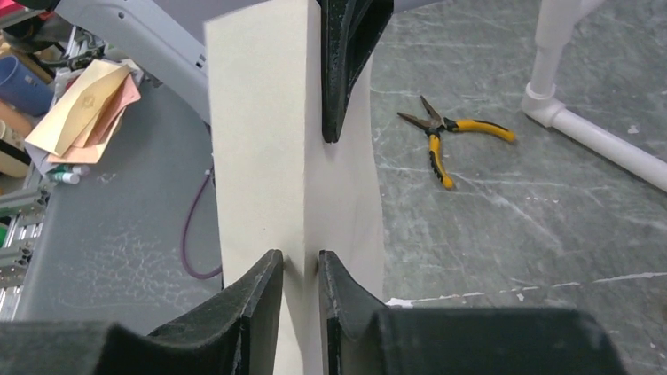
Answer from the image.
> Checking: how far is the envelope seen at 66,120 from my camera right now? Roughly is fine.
69 centimeters
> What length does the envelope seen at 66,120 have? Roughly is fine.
21 centimeters
